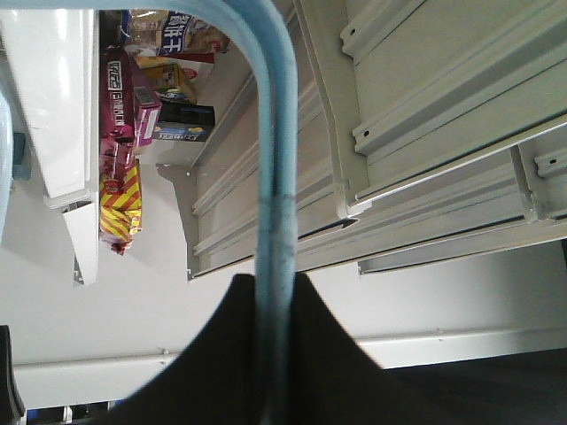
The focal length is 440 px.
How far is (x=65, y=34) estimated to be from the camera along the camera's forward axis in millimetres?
171

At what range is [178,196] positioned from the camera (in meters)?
1.388

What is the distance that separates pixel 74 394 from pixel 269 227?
1.349 metres

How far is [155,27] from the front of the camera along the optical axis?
54.6 cm

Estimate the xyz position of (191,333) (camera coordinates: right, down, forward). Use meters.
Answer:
(-0.260, 0.446, 1.399)

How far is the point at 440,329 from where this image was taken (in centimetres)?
188.9

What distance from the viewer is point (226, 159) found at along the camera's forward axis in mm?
1036

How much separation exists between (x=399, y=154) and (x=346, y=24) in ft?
0.543

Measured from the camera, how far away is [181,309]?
1414mm

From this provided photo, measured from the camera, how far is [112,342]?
1286 mm

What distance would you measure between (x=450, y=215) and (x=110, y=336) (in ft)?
3.401

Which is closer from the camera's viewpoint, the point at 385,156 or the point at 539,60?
the point at 539,60

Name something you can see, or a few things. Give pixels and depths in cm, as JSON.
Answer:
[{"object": "blue handle", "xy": [273, 159], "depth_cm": 9.7}]

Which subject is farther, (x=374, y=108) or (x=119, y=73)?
(x=119, y=73)

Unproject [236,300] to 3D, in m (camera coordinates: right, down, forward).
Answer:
(-0.008, 0.024, 0.098)

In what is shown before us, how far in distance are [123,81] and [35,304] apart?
0.936 meters

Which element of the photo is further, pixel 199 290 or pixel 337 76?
pixel 199 290

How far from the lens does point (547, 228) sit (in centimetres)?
60.4
